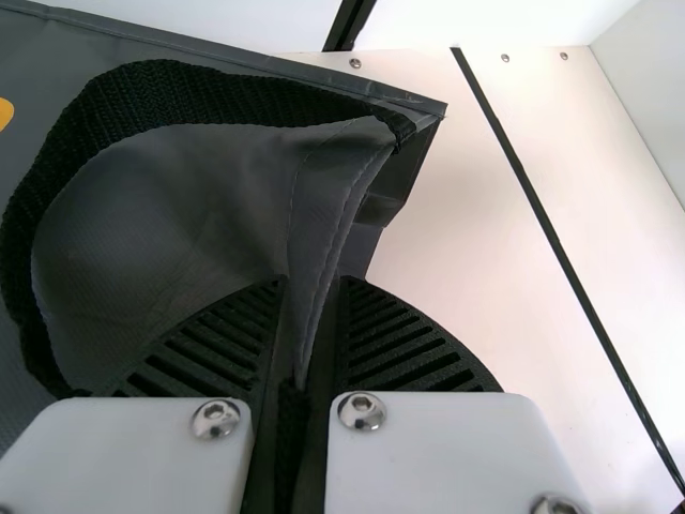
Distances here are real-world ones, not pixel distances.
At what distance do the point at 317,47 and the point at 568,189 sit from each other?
0.362 meters

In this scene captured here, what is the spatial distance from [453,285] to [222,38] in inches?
12.81

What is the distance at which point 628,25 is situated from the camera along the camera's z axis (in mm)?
626

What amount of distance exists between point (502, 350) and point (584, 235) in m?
0.217

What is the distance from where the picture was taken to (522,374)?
413 mm

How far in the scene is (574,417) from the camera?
1.377 ft

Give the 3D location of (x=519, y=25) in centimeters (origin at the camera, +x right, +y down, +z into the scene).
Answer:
(23.8, -30.2, 55.5)

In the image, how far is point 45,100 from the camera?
0.865 feet

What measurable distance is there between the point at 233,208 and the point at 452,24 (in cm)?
39.5

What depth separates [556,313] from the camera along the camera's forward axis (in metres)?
0.456

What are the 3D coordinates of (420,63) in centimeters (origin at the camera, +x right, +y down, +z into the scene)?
(9.5, -23.0, 51.1)

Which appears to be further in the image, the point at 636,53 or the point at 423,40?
the point at 636,53

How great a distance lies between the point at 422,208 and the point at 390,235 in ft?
0.175

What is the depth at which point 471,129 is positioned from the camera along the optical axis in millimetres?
505

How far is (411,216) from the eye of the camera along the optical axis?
426 millimetres

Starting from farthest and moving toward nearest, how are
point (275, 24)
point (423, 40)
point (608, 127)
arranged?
point (608, 127) → point (423, 40) → point (275, 24)

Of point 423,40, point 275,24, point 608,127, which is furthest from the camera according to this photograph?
point 608,127

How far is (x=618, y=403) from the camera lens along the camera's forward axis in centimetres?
44.8

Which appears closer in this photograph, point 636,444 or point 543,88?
point 636,444

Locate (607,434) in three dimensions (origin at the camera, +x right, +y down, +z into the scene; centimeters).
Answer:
(27.4, 19.0, 42.8)

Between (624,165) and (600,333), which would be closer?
(600,333)

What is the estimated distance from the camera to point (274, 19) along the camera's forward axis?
0.395 m

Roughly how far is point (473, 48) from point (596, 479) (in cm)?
52.6
